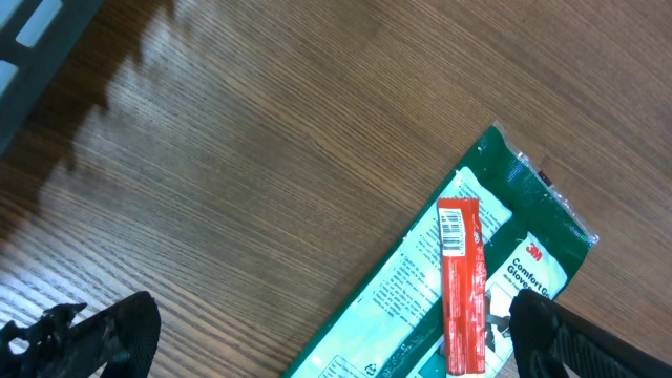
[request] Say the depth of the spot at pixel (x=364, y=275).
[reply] It's 240 mm away.
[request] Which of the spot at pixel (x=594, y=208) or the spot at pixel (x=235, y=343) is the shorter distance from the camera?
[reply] The spot at pixel (x=235, y=343) sits closer.
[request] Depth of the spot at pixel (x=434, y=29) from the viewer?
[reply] It's 247 mm away.
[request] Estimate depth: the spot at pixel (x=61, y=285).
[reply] It's roughly 202 mm from the lens.
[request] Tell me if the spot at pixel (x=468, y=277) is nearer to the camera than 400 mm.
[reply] Yes.
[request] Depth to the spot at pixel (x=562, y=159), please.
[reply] It's about 272 mm away.
